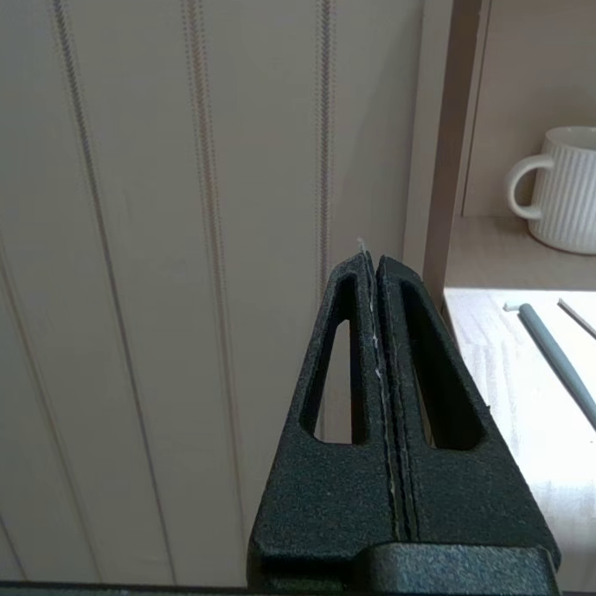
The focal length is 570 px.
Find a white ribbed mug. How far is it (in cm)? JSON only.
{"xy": [594, 162], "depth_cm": 49.1}
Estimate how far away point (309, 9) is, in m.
0.509
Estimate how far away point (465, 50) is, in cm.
37.1
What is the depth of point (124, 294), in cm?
65.9
